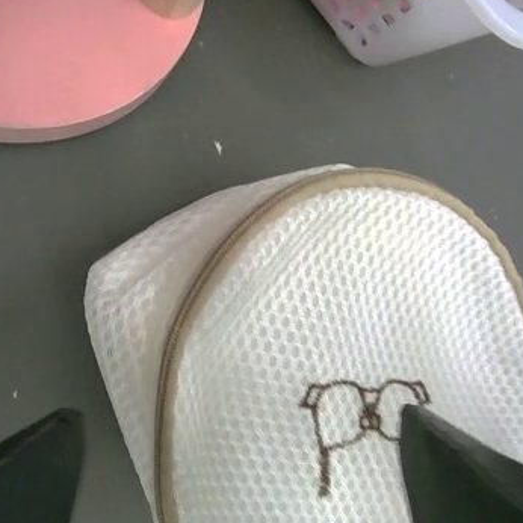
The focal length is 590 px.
**Question:** With pixel columns counted from the left edge, is the centre column minus the white plastic basket @ [386, 23]'s column negative or positive?
**Answer:** negative

**Question:** Which direction of camera yaw, left or right, would bring the white plastic basket @ [386, 23] closer to the middle of the image?
**Answer:** right

